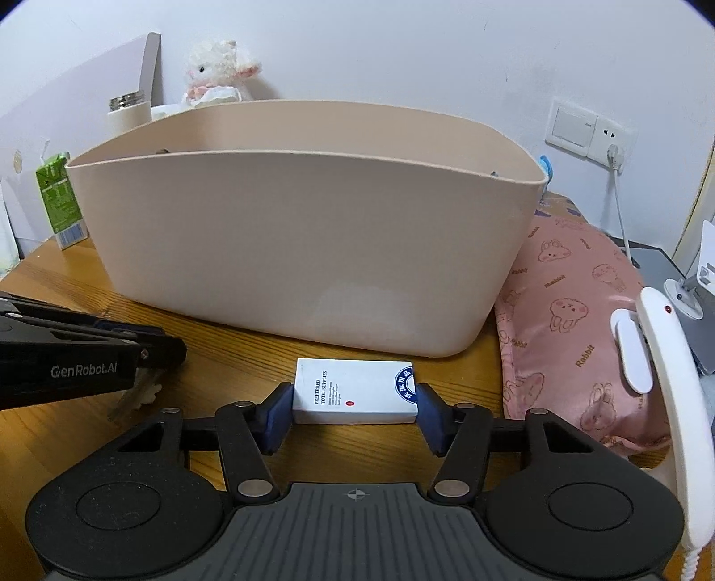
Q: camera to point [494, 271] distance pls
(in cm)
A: Roughly 13.9 cm
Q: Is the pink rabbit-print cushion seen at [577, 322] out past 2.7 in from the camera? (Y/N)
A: Y
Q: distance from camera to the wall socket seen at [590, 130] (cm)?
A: Roughly 40.1 cm
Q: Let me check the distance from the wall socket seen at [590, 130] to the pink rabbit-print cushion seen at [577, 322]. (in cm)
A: Roughly 49.7 cm
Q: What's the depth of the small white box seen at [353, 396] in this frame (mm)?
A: Roughly 143 mm
